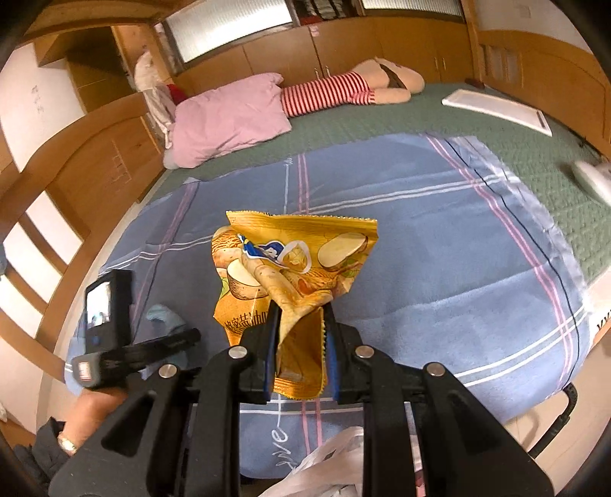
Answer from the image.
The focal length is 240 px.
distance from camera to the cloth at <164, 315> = 0.320 meters
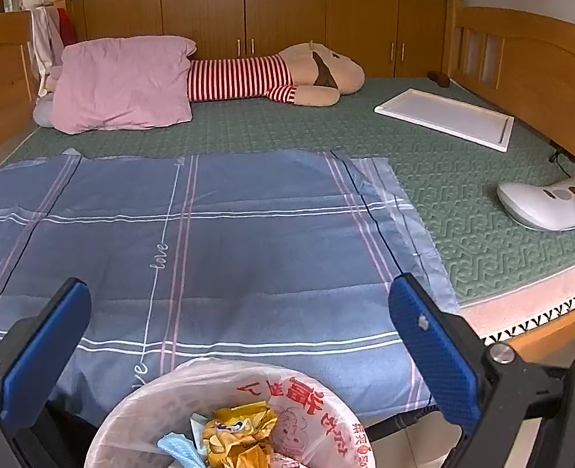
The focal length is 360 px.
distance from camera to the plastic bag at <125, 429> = 0.334 meters
